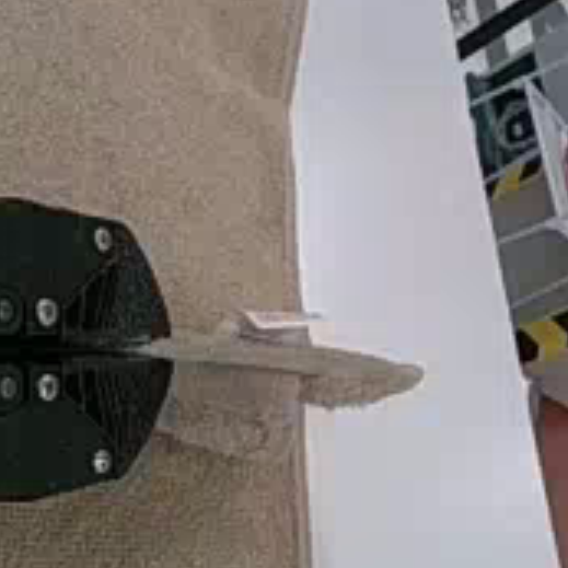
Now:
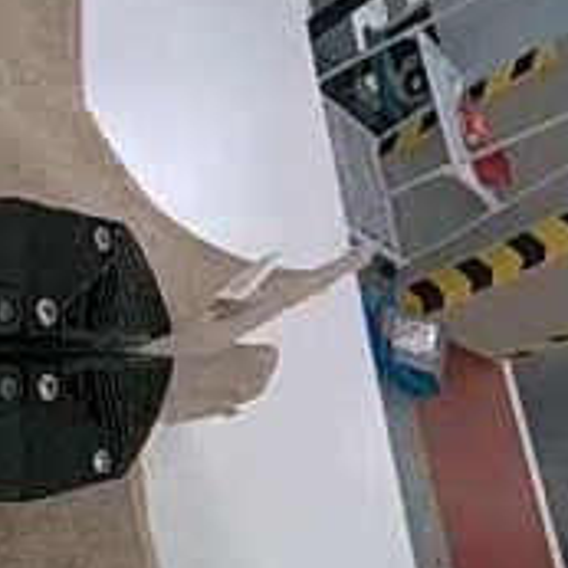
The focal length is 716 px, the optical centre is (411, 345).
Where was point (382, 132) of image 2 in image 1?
[487, 177]
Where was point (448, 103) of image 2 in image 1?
[554, 153]
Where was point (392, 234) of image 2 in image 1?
hidden
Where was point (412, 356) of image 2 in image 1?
hidden
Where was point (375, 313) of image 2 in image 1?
hidden
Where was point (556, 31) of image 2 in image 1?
out of view
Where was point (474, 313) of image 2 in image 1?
out of view
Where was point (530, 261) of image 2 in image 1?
out of view
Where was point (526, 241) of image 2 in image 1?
out of view
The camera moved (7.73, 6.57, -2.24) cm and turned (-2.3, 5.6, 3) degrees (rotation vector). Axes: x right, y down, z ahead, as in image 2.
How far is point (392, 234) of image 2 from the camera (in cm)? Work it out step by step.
In image 1: hidden, so can't triangulate
Estimated depth ~ 243.5 cm
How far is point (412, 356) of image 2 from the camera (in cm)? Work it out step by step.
In image 1: hidden, so can't triangulate
Estimated depth ~ 217.0 cm
